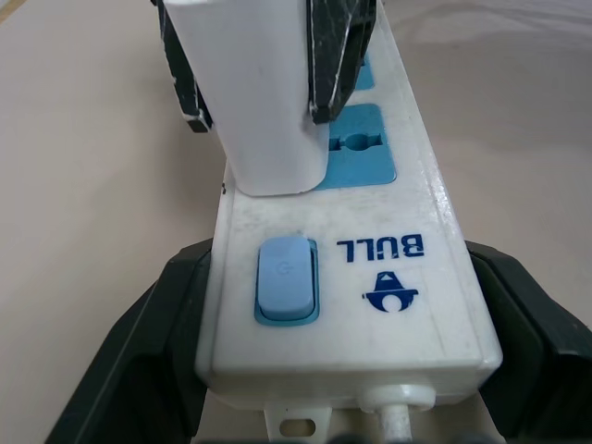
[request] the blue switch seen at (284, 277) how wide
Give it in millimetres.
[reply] 13
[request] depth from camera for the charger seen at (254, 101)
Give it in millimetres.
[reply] 71
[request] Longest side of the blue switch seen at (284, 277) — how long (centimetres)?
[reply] 1.9
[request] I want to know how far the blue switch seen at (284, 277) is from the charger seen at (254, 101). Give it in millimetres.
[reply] 35
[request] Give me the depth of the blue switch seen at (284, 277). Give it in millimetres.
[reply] 75
